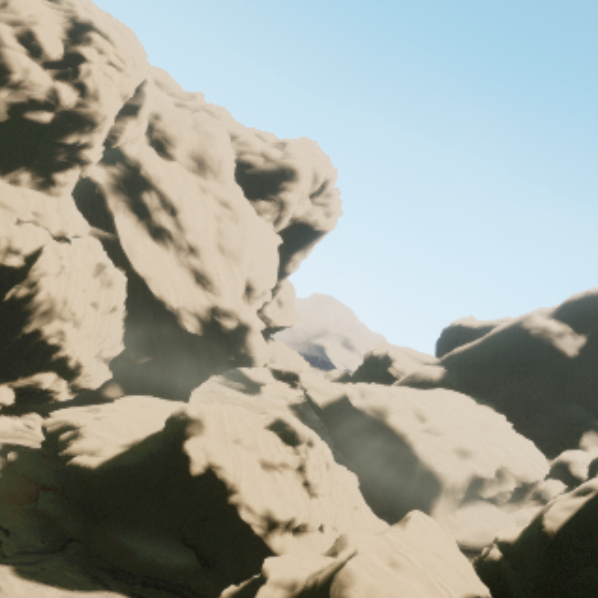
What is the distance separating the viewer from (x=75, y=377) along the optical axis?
6570 cm

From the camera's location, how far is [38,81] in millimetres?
59915

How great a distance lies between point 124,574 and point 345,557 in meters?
18.3

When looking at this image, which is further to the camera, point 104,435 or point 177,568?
point 104,435

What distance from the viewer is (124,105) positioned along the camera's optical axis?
7200 cm

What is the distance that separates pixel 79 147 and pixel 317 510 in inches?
1621

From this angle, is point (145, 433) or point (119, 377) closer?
point (145, 433)

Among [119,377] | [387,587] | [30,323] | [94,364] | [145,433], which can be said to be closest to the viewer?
[387,587]

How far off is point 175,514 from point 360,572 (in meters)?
21.2

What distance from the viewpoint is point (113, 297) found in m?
70.3

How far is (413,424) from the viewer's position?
76.6m

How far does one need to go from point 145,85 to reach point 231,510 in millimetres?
50347

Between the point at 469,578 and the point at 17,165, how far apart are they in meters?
52.4

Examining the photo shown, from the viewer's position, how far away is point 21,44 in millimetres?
60841

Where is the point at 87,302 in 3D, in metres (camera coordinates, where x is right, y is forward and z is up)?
(-20.32, 64.49, -1.20)

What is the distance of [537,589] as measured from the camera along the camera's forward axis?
30.2 meters

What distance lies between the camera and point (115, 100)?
6399cm

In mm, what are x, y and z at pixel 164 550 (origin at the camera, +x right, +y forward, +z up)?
(-8845, 39511, -16934)

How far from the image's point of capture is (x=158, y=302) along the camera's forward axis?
3056 inches

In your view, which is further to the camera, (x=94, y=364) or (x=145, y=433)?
(x=94, y=364)

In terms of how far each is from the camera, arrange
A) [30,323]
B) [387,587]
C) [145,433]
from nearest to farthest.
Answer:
[387,587] < [145,433] < [30,323]

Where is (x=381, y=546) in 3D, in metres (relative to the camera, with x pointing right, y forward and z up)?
(3.93, 26.87, -11.90)

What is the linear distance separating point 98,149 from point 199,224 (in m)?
21.9
